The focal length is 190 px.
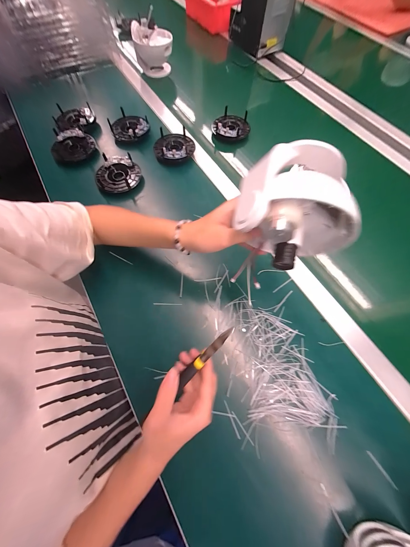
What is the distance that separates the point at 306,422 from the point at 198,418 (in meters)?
0.187

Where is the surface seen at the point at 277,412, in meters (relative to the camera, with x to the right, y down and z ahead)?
(0.109, 0.208, 0.290)

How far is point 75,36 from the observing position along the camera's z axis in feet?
1.902

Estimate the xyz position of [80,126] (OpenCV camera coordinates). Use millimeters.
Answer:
(-323, -381, 500)

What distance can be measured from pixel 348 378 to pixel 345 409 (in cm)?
4.5

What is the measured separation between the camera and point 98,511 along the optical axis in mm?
199

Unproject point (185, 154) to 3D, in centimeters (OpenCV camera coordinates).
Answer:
(-4.7, -28.8, 46.6)

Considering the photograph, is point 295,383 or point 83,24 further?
point 83,24

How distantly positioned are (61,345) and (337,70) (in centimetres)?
176.7

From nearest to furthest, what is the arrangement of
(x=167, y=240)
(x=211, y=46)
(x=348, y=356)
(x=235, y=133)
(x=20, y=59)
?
(x=167, y=240)
(x=348, y=356)
(x=235, y=133)
(x=20, y=59)
(x=211, y=46)

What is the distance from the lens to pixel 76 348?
233mm

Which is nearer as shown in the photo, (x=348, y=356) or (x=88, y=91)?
(x=348, y=356)

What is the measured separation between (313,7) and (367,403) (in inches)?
62.37

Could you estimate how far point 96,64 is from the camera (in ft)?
2.085

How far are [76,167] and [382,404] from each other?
78.0 cm

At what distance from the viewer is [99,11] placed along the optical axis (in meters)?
0.570

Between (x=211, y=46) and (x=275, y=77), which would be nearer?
(x=275, y=77)

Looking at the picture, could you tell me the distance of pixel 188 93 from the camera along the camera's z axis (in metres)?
0.868

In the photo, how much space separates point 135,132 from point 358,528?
0.810m

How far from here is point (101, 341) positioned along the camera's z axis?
0.299m

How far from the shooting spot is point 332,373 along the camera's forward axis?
1.022 ft

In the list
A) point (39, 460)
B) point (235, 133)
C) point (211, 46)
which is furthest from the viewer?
point (211, 46)

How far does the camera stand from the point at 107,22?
0.586m
